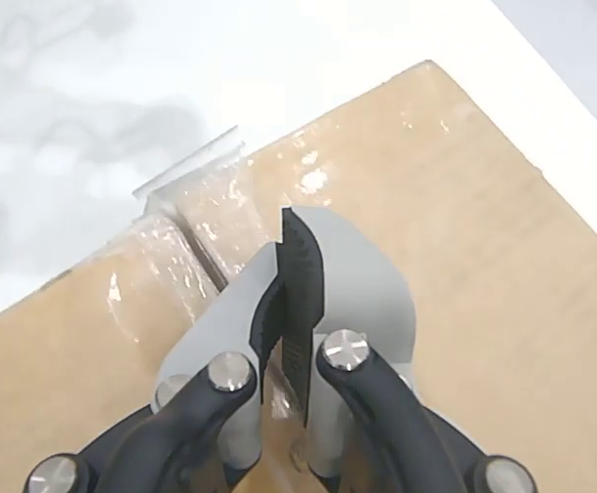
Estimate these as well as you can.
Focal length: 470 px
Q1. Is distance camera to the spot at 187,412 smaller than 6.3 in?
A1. yes

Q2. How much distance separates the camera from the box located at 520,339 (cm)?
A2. Close to 16.0 cm.

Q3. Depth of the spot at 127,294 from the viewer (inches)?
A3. Its depth is about 5.7 in.

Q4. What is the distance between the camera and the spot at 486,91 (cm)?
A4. Looks like 39.8 cm.

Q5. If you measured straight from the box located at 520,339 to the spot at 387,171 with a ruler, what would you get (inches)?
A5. I get 2.9 in.

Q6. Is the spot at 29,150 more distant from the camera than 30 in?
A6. no

